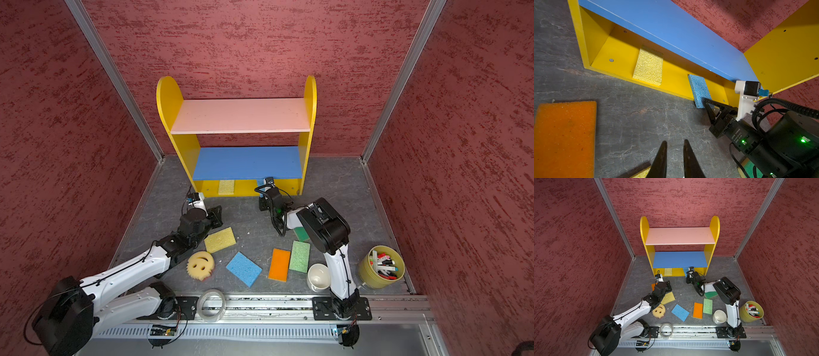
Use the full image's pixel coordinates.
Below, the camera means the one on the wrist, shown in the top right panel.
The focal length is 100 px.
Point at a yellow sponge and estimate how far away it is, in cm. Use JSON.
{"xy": [648, 66], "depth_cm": 28.7}
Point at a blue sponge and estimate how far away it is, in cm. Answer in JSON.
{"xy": [699, 90], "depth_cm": 35.3}
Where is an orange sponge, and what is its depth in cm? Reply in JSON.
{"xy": [564, 135], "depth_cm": 14.9}
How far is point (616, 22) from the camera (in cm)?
15.3
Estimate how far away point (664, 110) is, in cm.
27.6
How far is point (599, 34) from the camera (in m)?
0.224
